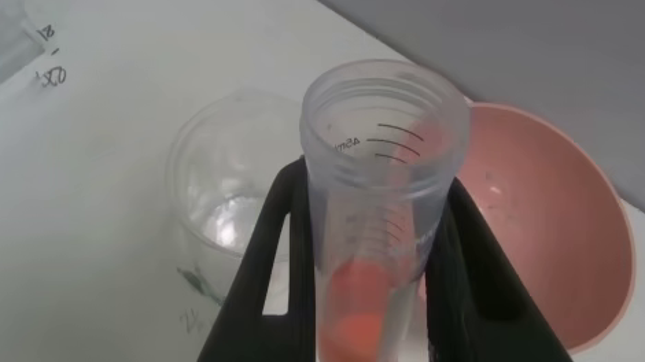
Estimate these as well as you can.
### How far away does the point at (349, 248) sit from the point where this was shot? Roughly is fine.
Close to 10 centimeters.

